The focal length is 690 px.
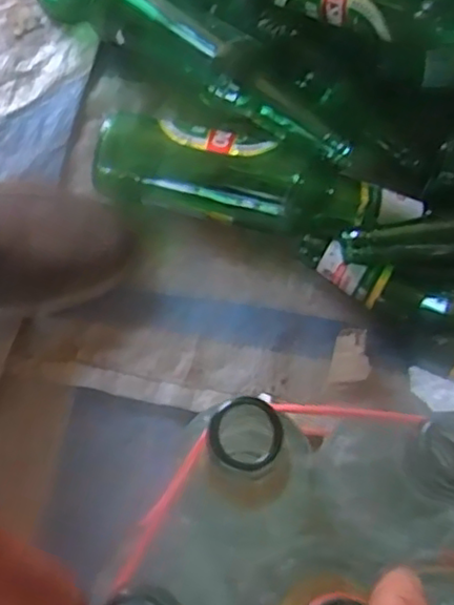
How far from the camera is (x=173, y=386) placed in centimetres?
50.4

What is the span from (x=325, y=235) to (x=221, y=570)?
0.252m

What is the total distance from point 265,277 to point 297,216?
0.053m

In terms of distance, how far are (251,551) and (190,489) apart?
0.040 m

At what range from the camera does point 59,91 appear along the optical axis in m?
0.571

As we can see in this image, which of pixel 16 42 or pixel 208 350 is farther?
pixel 16 42

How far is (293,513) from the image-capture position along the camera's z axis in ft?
1.092

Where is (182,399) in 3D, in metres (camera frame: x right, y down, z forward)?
(-0.032, 0.068, 0.501)

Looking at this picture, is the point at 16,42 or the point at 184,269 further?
the point at 16,42

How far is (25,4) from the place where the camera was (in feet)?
1.967

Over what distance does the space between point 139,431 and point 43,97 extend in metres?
0.292

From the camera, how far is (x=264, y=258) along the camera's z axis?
0.525m

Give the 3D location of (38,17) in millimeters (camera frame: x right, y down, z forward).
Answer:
(-174, -262, 599)

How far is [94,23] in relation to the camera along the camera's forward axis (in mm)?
576

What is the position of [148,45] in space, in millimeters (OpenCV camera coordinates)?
(-66, -215, 552)

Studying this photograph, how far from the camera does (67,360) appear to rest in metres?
0.510

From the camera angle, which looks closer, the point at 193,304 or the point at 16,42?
the point at 193,304

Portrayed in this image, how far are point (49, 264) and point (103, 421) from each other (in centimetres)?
12.3

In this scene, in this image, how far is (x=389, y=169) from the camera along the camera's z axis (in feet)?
1.713

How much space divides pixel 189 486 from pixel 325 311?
0.658ft

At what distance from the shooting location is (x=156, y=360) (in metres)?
0.510
